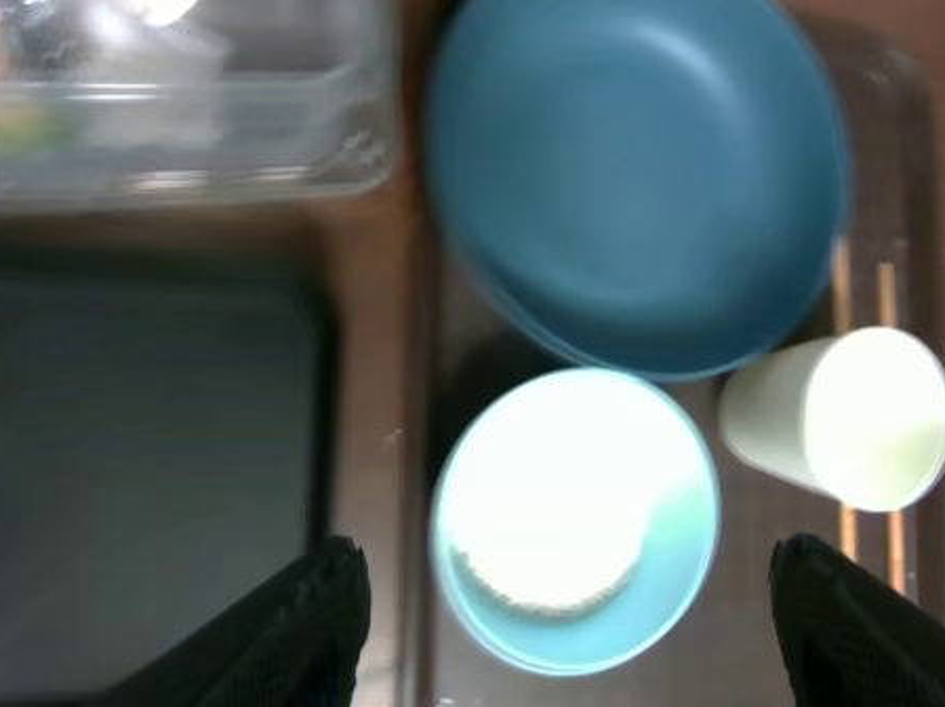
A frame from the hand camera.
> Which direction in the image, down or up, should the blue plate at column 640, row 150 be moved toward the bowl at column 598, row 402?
down
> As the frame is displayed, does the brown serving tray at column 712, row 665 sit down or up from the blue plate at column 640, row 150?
down
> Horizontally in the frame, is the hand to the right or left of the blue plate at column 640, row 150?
left
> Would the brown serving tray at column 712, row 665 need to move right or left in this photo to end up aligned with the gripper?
left
